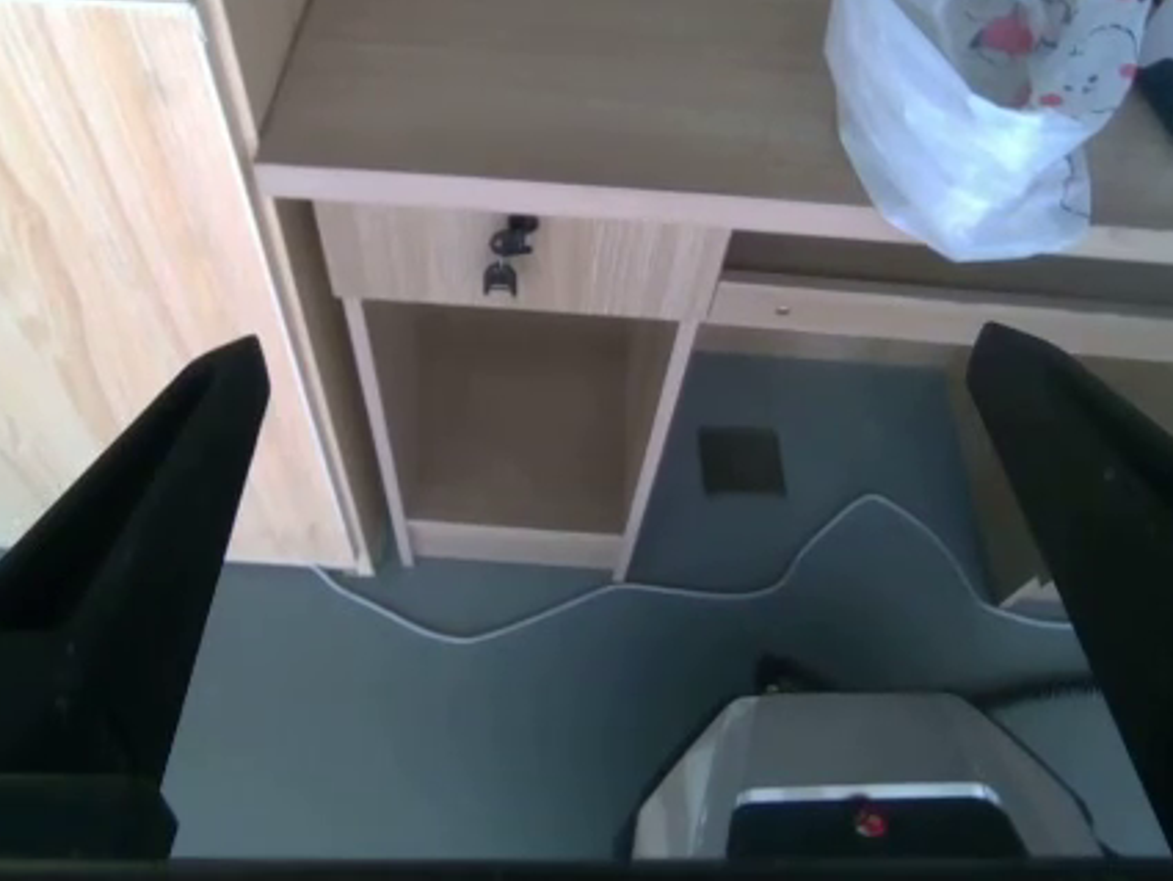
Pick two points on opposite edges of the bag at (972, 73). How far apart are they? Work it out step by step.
Actual span ≈ 19.3 cm
Endpoints: (832, 73), (1132, 73)
Span in the image = 1132 - 832 = 300 px
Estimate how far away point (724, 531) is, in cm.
119.4
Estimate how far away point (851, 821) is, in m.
0.852
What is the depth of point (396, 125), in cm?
61.0
